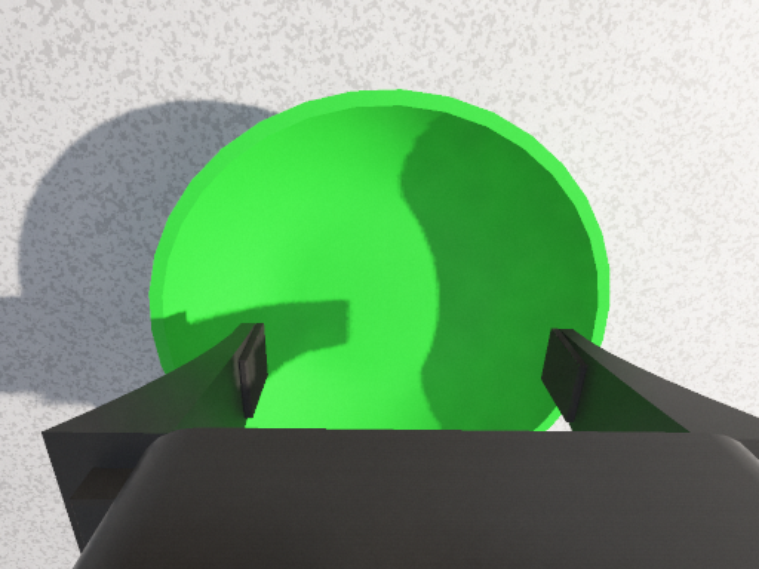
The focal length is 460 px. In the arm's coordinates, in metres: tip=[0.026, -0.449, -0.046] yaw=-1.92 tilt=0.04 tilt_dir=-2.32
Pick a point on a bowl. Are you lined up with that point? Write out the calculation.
Bowl: pixel (384, 264)
Spot straight below the gripper: (396, 296)
Offset right in the picture ≈ -0.004 m
Offset up in the picture ≈ 0.010 m
Picture right, in the arm's axes = (cos(yaw), sin(yaw)) = (cos(-1.92), sin(-1.92)) = (-0.342, -0.940)
Picture up, in the arm's axes = (-sin(yaw), cos(yaw)) = (0.940, -0.342)
Move = offset right × picture right + offset up × picture up = -0.004 × (-0.342, -0.940) + 0.010 × (0.940, -0.342) = (0.011, 0.000) m
Target = tip + move = (0.026, -0.449) + (0.011, 0.000) = (0.037, -0.449) m
Length of the move = √(0.011² + 0.000²) = 0.011 m
Lined up (within 0.02 m)? 0.011 < 0.02, so yes
